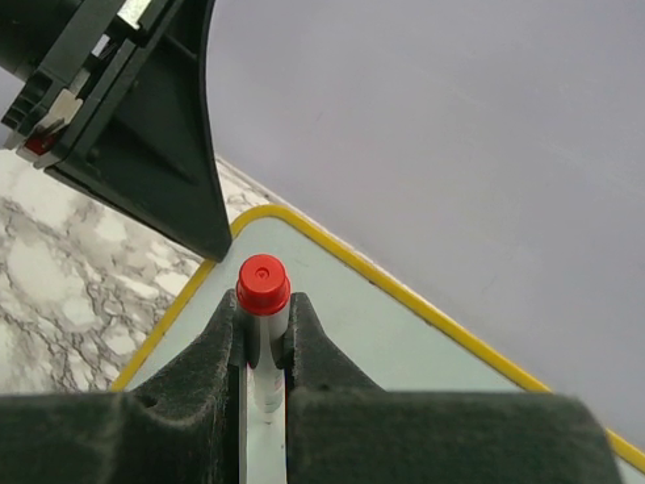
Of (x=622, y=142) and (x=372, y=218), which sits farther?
(x=372, y=218)

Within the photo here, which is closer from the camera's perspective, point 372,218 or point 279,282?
point 279,282

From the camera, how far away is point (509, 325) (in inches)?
24.78

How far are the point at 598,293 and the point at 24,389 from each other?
0.56 meters

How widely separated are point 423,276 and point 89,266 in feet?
1.33

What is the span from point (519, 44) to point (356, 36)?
197 mm

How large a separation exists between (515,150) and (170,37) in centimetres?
48.4

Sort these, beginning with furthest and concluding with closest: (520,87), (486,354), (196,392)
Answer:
(520,87) > (486,354) > (196,392)

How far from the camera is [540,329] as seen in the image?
0.61m

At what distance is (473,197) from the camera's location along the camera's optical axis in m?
0.62

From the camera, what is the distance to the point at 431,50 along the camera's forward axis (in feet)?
2.01

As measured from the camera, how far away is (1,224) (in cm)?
43.8

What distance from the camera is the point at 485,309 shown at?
0.64m

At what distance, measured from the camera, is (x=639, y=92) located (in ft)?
1.71

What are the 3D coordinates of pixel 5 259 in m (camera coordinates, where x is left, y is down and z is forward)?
(0.259, 0.015, 0.404)

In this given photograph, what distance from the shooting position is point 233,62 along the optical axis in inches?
29.61

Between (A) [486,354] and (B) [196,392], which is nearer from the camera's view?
(B) [196,392]

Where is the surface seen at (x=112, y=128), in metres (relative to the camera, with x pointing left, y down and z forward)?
(0.076, -0.041, 0.183)

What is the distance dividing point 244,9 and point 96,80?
2.031ft

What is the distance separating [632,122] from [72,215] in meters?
0.57

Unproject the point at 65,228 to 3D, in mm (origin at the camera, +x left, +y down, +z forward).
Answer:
(242, -13, 471)

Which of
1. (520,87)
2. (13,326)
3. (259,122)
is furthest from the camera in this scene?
(259,122)

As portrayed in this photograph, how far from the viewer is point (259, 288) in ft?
0.32
